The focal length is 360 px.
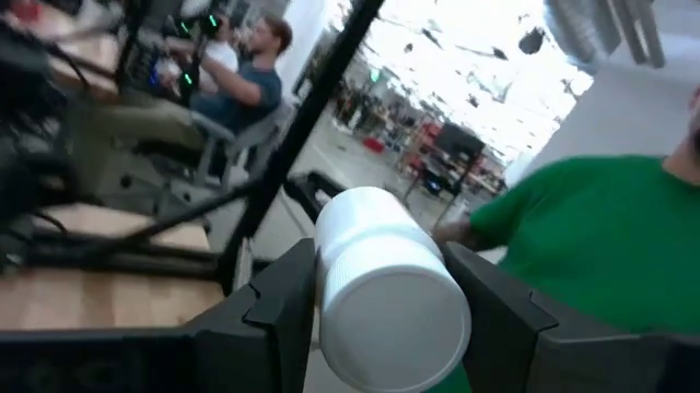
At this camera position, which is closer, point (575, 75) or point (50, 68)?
point (50, 68)

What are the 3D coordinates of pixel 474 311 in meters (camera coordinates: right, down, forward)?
(0.029, 0.027, 0.084)

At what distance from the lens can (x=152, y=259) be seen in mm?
639

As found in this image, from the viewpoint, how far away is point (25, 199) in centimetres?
33.3

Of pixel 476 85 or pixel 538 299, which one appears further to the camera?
pixel 476 85

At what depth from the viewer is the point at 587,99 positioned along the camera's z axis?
11.133ft

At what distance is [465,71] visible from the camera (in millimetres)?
4635

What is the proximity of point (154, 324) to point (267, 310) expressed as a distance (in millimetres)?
583

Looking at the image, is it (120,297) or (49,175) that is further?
(120,297)

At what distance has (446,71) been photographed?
4744 millimetres

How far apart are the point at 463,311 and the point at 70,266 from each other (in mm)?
662

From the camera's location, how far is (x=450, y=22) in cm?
466.8

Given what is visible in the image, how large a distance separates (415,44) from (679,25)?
2.822 m

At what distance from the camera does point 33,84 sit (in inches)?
14.20

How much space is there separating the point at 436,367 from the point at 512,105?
494.5cm

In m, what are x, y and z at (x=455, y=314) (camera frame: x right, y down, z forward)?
(0.023, 0.026, 0.080)

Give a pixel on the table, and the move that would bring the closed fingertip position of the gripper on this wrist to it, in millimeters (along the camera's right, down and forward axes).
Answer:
(109, 300), offset (-381, 136, 426)

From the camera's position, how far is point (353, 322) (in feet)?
0.257
